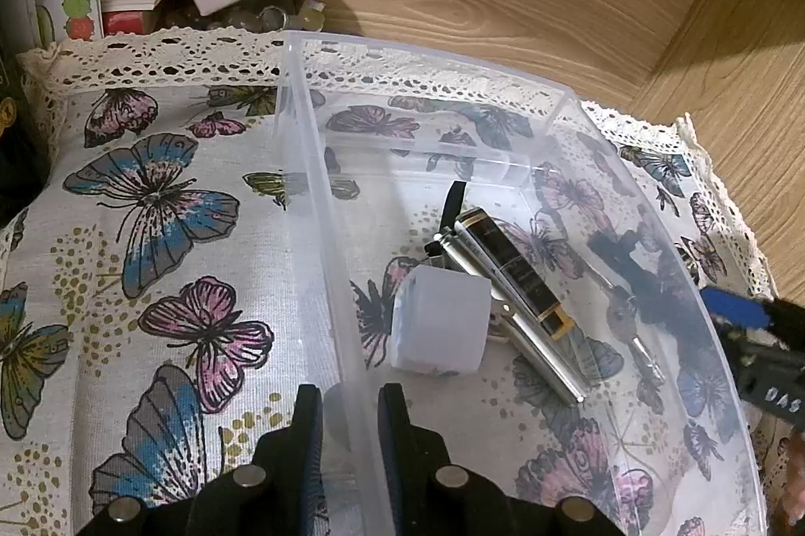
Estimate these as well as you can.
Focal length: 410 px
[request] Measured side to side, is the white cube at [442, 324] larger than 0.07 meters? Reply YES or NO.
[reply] NO
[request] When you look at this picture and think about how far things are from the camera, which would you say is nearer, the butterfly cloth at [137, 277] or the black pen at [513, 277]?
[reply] butterfly cloth
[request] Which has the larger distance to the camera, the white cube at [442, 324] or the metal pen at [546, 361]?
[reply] metal pen
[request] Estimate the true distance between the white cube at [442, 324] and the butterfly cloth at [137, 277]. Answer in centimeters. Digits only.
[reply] 12.6
